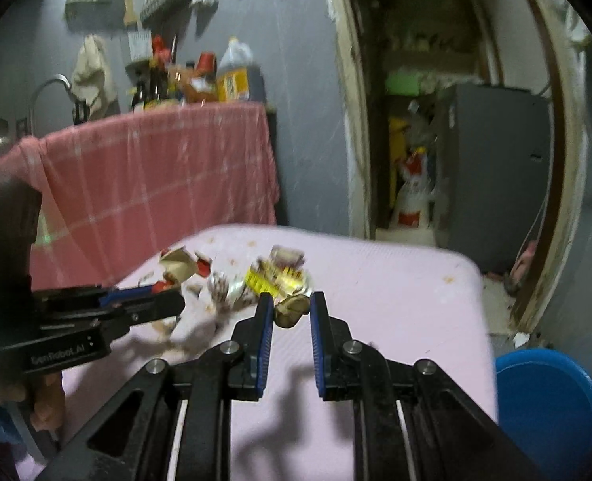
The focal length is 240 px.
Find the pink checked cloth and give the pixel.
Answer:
(156,174)
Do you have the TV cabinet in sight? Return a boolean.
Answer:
false
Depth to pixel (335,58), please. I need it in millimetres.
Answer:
approximately 512 mm
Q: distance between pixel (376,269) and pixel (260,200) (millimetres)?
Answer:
approximately 431 mm
